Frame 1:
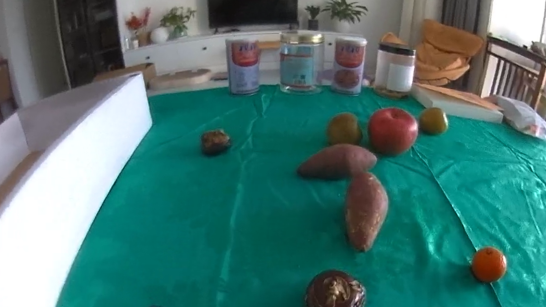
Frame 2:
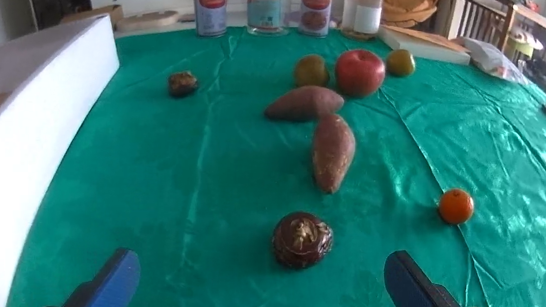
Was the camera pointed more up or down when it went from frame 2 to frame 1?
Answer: up
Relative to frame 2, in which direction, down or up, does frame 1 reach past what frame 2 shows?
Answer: up
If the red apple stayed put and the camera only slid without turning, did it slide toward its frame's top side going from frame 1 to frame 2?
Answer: no
